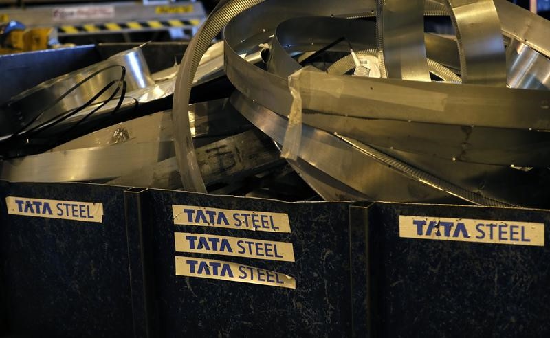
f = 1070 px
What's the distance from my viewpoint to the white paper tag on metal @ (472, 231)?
approx. 1.70 m

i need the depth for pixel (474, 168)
approx. 1.94 m

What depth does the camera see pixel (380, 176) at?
approx. 1.91 m

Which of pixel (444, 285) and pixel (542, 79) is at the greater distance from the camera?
pixel (542, 79)

